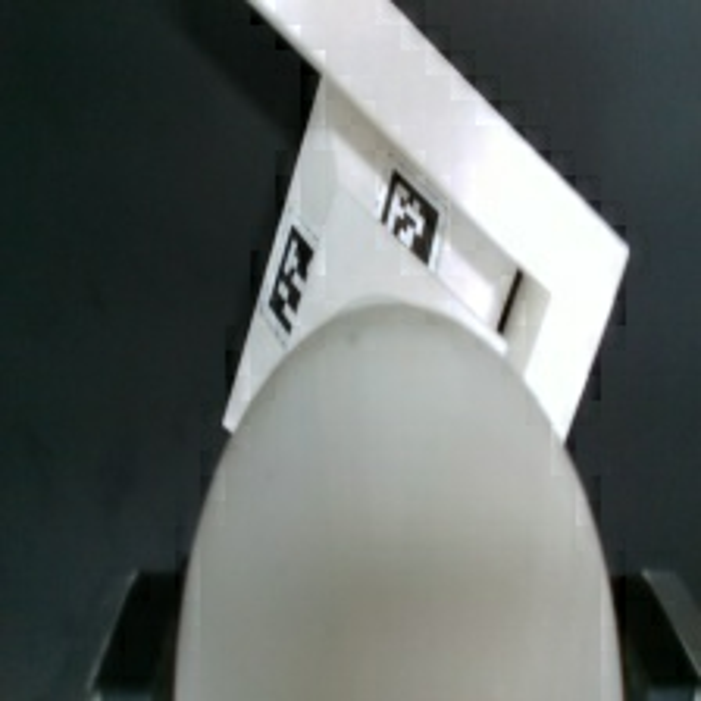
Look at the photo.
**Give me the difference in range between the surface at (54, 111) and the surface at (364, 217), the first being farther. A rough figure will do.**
How much farther the surface at (54, 111) is than the surface at (364, 217) from the camera: 0.05 meters.

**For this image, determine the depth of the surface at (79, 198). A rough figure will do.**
From the viewpoint of this photo, the surface at (79, 198) is 0.19 meters away.

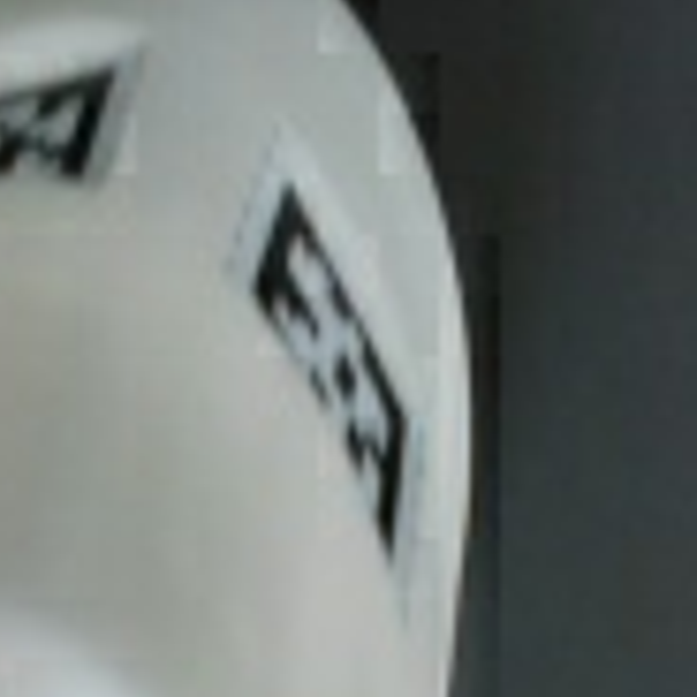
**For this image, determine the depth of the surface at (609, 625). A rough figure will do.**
From the viewpoint of this photo, the surface at (609, 625) is 0.18 meters away.

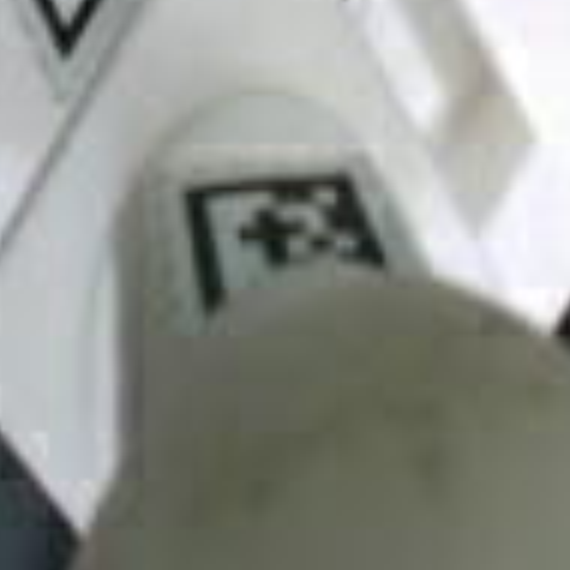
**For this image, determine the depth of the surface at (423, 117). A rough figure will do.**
From the viewpoint of this photo, the surface at (423, 117) is 0.18 meters away.

